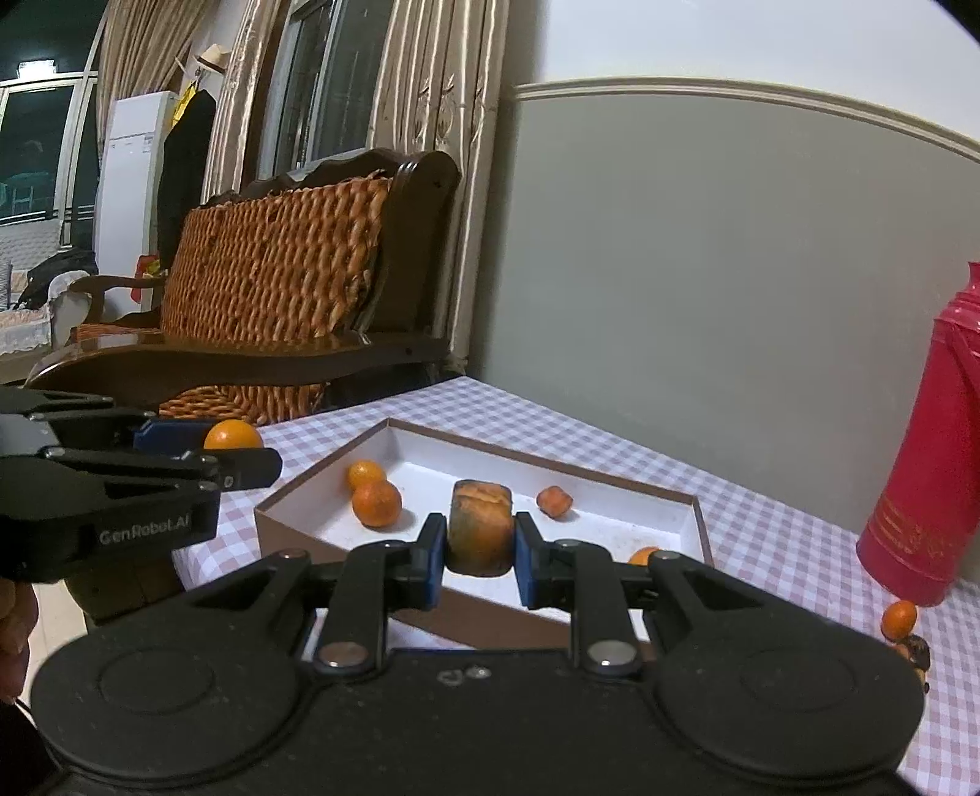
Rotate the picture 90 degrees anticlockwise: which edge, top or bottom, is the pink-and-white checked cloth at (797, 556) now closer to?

Top.

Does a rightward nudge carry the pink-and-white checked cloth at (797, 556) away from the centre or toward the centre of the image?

Away from the centre.

